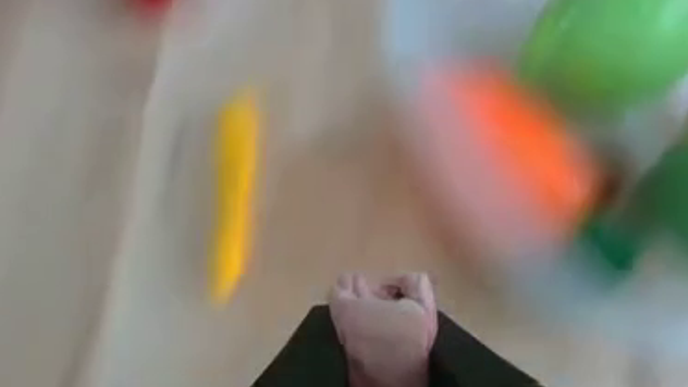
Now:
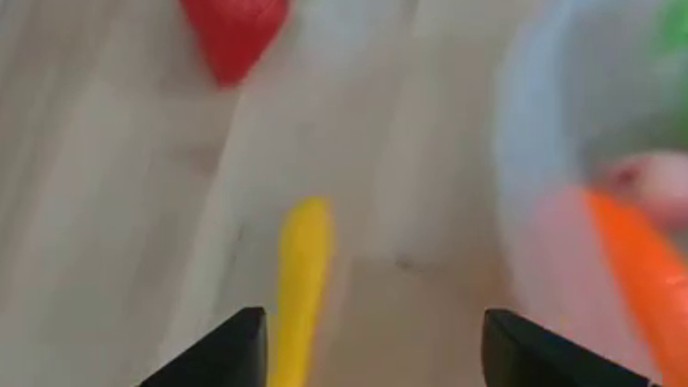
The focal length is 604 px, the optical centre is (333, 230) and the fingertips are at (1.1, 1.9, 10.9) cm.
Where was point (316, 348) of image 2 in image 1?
[255, 210]
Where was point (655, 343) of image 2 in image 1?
[511, 184]
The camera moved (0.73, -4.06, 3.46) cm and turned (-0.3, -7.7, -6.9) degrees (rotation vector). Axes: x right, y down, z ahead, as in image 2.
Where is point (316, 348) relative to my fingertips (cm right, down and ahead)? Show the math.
In image 1: (255, 210)
Lens distortion: small
Without the rotation = (255, 210) rotated by (0.3, 7.7, 6.9) degrees = (340, 203)
Disparity in y = 203 - 348 = -145 px
Pixels from centre = 203 - 230 = -27 px
Depth = (focal length * move down - pixels from centre * move ahead) / disparity = (604 * (-4.06) - (-27) * 3.46) / (-145) = (-2452.24 - (-93.42)) / (-145) = -2358.82 / (-145) = 16.3 cm
Right of the camera = (x - centre x) * depth / focal length = (316 - 333) * 16.3 / 604 = -0.5 cm
Down from the camera = (y - centre y) * depth / focal length = (348 - 230) * 16.3 / 604 = 3.2 cm
Offset = (right, down, depth) - fingertips = (-0.5, 3.2, 16.3) - (1.1, 1.9, 10.9) = (-1.6, 1.3, 5.4) cm
If I closed now, would that point be between the fingertips? no
